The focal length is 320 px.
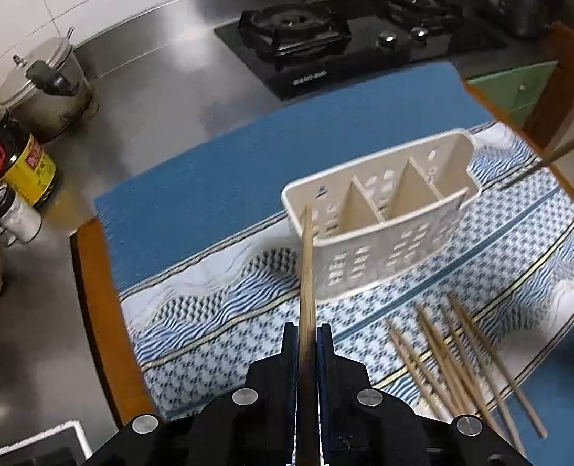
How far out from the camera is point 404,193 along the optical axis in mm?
312

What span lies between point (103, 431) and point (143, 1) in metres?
0.925

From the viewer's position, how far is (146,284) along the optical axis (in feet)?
1.247

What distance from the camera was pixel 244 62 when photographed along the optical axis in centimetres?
64.1

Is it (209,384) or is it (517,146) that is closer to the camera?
(209,384)

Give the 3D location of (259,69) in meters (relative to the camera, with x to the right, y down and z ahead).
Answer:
(-0.061, -0.346, 0.621)

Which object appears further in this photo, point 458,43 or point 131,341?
point 458,43

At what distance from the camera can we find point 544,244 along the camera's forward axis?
359 mm

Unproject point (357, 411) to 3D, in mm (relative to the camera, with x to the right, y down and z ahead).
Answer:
(17, 45, 72)

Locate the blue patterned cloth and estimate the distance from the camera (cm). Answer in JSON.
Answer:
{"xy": [210, 207], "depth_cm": 42.4}

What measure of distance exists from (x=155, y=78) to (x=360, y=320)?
67.8 cm

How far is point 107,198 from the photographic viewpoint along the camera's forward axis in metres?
0.435

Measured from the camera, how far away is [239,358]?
1.070 ft

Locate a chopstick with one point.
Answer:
(306, 291)

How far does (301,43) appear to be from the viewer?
639 millimetres

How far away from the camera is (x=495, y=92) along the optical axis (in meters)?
0.743

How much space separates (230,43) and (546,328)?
85.7 centimetres

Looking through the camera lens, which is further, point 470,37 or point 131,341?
point 470,37

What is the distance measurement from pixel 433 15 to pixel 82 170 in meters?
0.977
